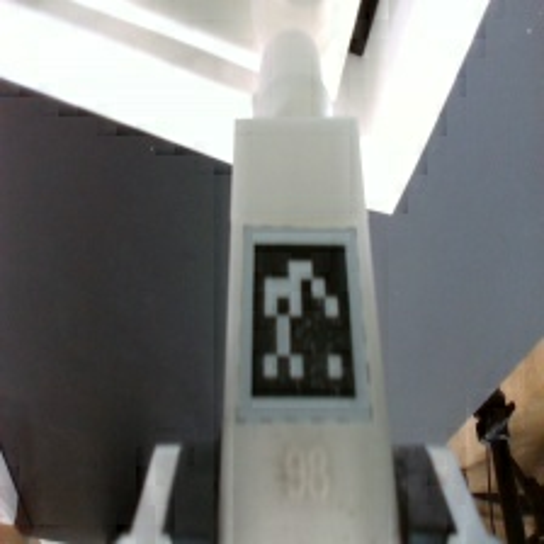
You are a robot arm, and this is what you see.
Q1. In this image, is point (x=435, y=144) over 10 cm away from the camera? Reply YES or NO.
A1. YES

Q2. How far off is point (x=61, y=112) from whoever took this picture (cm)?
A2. 18.6 cm from the camera.

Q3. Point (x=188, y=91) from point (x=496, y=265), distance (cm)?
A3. Roughly 18.7 cm.

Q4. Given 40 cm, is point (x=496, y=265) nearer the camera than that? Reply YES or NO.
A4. YES

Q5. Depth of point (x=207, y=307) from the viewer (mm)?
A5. Looks like 257 mm.

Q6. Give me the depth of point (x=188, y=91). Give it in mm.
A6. Looks like 139 mm.

